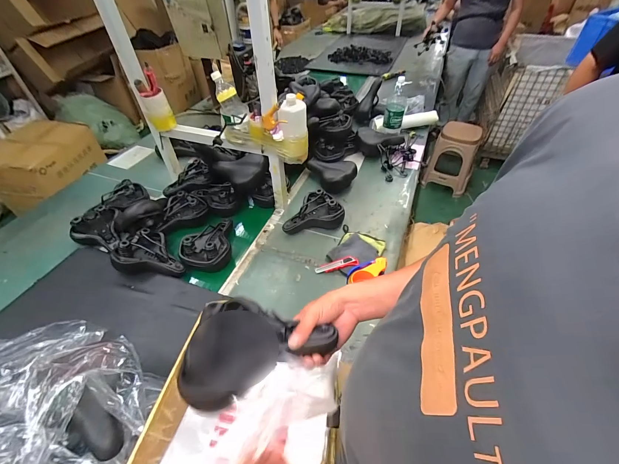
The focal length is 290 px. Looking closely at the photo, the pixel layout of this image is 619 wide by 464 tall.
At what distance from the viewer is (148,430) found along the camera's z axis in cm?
51.9

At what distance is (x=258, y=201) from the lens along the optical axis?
1.220m

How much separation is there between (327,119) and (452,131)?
42.14 inches

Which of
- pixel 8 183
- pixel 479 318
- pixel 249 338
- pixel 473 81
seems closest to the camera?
pixel 479 318

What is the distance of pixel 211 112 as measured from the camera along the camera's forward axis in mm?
1840

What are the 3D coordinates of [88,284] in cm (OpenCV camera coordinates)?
(-75.8, 17.9, 100.0)

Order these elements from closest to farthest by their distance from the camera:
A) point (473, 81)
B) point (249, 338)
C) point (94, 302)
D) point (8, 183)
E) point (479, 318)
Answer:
1. point (479, 318)
2. point (249, 338)
3. point (94, 302)
4. point (8, 183)
5. point (473, 81)

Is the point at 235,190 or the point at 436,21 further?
the point at 436,21

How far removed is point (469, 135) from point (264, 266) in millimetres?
1724

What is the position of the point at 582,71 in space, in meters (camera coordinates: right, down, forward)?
(1.056, -0.620, 1.130)

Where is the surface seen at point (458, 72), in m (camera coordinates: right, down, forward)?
(1.139, -1.217, 2.229)

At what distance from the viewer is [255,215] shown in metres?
1.266

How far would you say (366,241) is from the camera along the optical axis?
104.9 cm

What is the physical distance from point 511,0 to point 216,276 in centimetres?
251.6

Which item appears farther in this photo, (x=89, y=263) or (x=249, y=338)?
(x=89, y=263)

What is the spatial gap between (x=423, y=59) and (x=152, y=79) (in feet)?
6.475

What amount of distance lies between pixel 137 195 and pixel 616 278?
1.465 metres

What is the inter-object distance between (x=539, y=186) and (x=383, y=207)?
0.993m

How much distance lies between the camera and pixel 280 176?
3.530 ft

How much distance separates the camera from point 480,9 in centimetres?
195.5

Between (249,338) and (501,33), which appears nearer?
(249,338)

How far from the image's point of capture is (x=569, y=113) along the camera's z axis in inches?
9.58

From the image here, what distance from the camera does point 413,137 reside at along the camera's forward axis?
1527 millimetres
